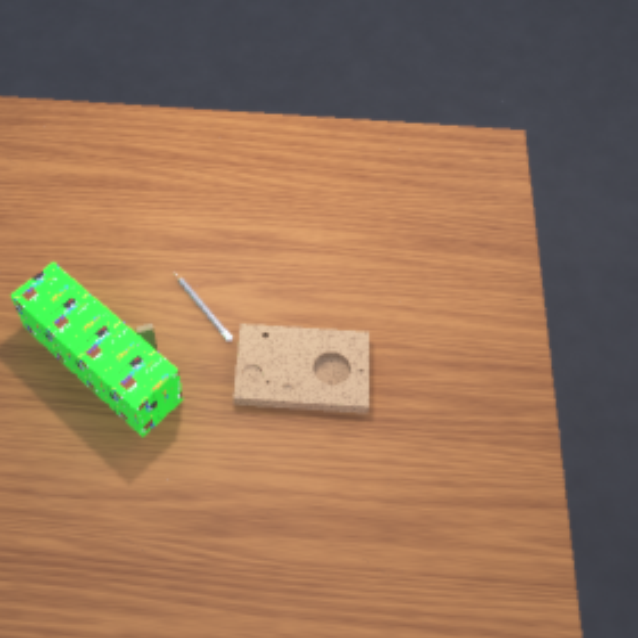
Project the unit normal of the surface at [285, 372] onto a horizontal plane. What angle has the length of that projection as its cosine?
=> 89°
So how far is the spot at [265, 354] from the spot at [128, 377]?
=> 20 centimetres
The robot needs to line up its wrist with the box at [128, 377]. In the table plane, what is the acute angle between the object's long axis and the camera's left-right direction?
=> 40°
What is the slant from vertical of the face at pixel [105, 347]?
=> 90°
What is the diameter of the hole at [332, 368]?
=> 5 centimetres
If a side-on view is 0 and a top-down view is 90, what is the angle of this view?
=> 59°
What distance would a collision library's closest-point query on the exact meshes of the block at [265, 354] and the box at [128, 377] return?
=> 7 centimetres
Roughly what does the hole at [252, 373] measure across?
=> 3 centimetres
